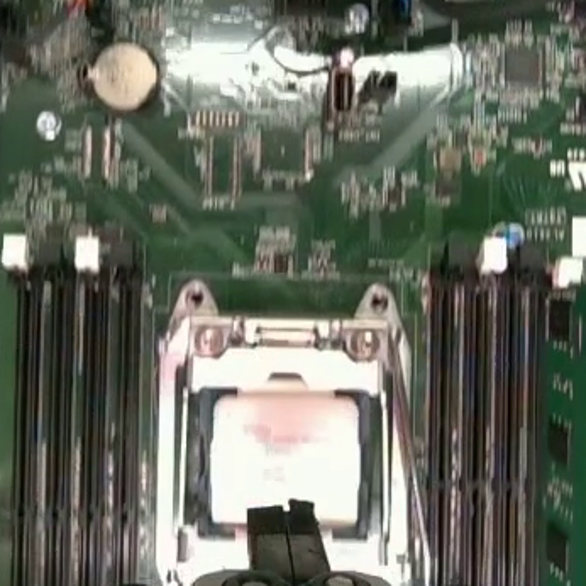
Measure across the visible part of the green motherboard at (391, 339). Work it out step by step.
Actual size ≈ 16.7 cm
Endpoints: (385, 568), (400, 2)
Size in the image = √((400 - 385)² + (568 - 2)²) = 566 px
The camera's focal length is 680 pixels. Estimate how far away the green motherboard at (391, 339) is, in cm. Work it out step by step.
Depth = focal length × actual size / size in the image = 680 × 16.7 / 566 = 20.1 cm
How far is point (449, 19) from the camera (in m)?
0.208
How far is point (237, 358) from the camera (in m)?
0.199
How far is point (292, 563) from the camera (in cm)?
12.5
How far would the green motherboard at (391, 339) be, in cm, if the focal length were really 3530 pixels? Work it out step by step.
Depth = focal length × actual size / size in the image = 3530 × 16.7 / 566 = 104.2 cm
